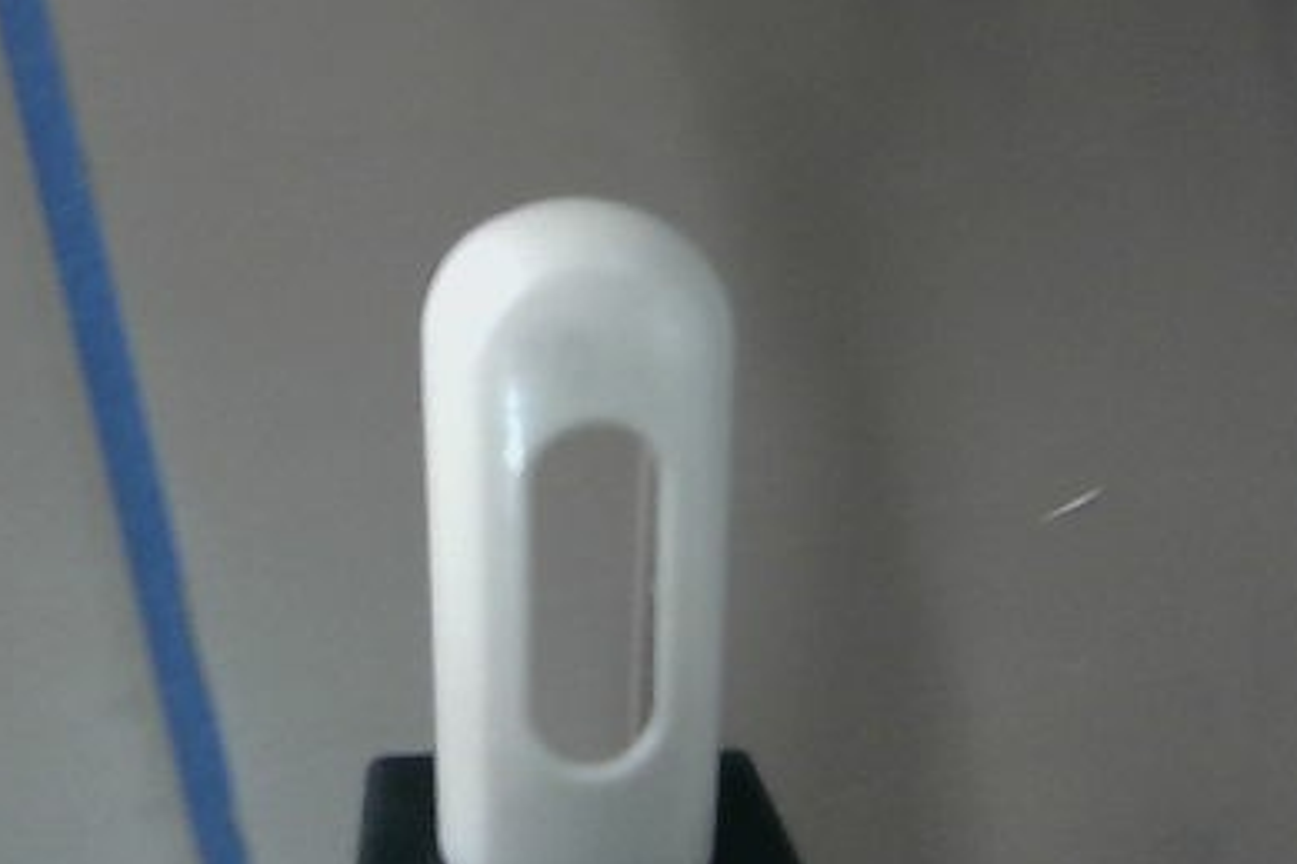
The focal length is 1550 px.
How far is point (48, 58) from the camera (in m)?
0.286
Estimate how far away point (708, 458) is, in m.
0.134
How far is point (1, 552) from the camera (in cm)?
29.2
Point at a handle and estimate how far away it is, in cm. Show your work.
Position in the image: (578, 315)
Edge pixels: (435, 645), (718, 645)
Size in pixels = 718 − 435 = 283 px
True size ≈ 2.5 cm
Depth = focal length × true size ÷ size in pixels = 1550 × 2.5 ÷ 283 = 13.7 cm
